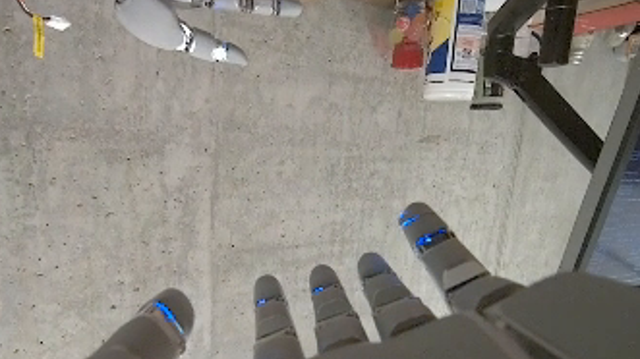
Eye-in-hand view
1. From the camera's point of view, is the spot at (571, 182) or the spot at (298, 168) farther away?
the spot at (571, 182)
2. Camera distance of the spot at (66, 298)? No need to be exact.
747 mm
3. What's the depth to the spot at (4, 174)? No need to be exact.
677 mm
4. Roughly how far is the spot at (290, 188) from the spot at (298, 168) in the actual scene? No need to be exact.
48 mm
